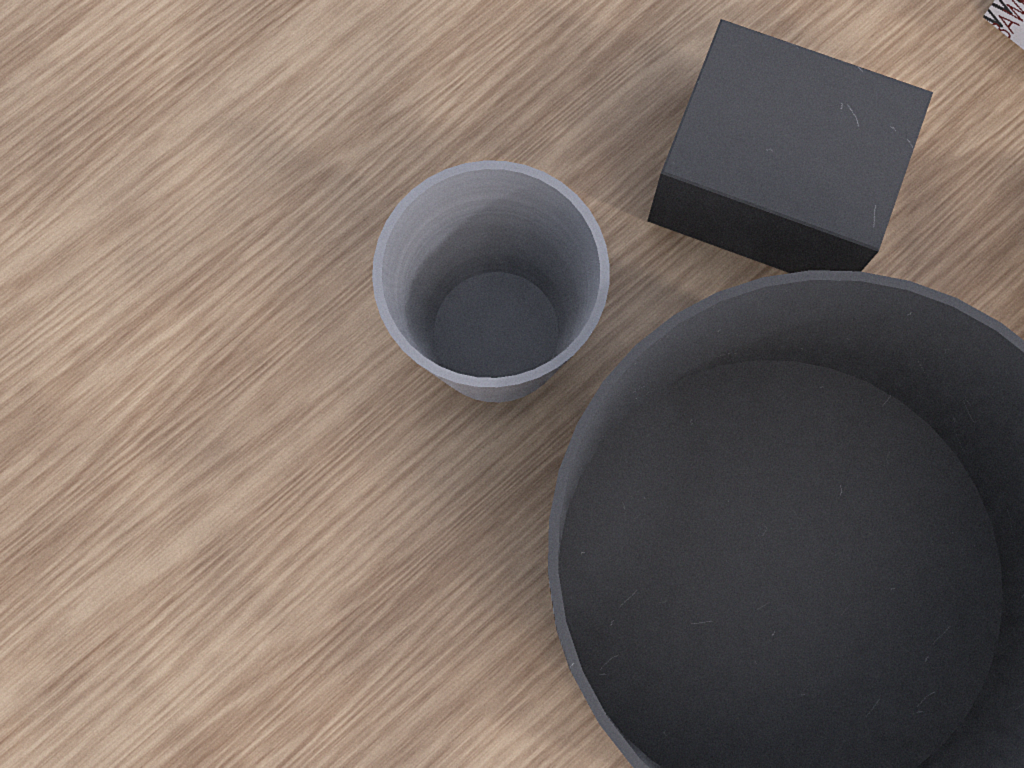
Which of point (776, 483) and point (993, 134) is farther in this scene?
point (993, 134)

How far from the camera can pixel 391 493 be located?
0.448 meters

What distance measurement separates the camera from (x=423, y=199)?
396 millimetres

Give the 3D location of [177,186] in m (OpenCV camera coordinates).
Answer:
(-0.131, -0.077, 0.476)

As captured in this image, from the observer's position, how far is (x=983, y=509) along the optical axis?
1.447 feet

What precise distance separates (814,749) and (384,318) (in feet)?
0.692

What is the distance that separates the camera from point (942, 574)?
436 mm

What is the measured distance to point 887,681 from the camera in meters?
0.428

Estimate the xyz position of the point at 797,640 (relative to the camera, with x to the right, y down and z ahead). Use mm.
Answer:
(101, 91, 431)

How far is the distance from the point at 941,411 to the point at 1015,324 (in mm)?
57

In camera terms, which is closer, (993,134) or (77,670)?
(77,670)

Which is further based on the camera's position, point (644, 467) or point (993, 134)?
point (993, 134)

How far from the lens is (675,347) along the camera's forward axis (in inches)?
15.48

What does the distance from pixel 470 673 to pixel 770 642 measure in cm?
10.7

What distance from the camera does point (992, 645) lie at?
430 millimetres

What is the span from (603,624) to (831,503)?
94 millimetres

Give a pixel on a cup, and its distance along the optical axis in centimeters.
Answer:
[491,277], 46.2 centimeters

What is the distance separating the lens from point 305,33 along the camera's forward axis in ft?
1.606
